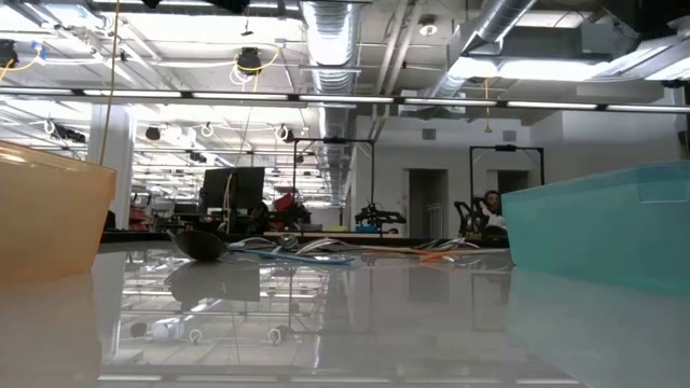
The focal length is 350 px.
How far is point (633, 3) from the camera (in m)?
0.179
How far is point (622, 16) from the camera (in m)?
0.191
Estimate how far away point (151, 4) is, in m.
0.422
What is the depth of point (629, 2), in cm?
18.2
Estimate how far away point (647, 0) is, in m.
0.178
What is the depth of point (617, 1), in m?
0.190
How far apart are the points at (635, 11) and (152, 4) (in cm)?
46.9
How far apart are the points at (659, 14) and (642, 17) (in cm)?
0.9
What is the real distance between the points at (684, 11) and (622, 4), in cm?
3.0
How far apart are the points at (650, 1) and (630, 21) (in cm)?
1.1
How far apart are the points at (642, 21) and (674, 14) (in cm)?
1.6
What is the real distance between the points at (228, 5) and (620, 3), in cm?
37.8
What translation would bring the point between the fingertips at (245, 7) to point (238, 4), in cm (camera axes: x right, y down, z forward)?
-0.8, -0.3, 0.2
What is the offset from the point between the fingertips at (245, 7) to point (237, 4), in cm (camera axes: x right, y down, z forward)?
-0.9, -0.3, 0.1
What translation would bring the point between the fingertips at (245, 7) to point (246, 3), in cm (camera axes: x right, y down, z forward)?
0.4, 0.2, -1.1
